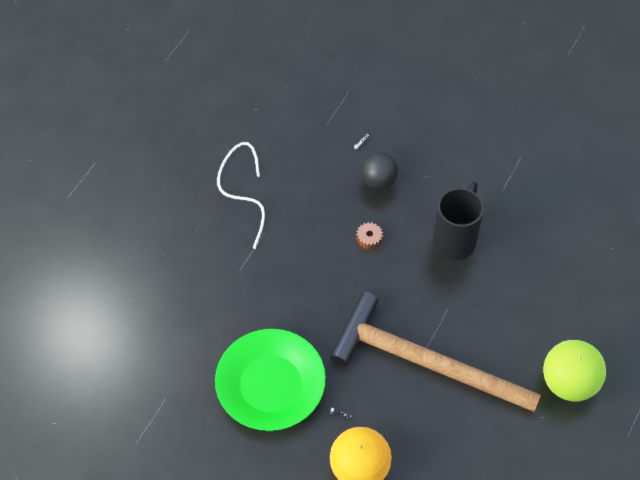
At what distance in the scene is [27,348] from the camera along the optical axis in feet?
5.325

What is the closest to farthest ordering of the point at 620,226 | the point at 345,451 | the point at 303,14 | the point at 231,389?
the point at 345,451
the point at 231,389
the point at 620,226
the point at 303,14

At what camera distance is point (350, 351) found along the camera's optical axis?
5.227 ft

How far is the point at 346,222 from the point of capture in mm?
1727

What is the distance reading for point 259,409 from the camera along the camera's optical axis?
1.568m

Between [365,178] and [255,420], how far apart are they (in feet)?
1.357

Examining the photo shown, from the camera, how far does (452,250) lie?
1668mm

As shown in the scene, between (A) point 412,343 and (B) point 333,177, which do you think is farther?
(B) point 333,177

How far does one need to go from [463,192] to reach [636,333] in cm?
31.8

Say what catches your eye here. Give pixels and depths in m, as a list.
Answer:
- gear [371, 232]: 1.705 m

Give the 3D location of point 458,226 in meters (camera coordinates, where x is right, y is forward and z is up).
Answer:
(0.196, 1.609, 0.019)

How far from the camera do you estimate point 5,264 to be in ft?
5.558

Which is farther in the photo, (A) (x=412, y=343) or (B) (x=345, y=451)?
(A) (x=412, y=343)

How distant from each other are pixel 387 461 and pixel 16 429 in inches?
20.12

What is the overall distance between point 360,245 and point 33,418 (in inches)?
20.88

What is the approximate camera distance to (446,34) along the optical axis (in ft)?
6.284

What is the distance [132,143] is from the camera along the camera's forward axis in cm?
180.5

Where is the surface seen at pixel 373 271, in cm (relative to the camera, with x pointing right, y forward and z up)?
(7.9, 168.3, -4.7)
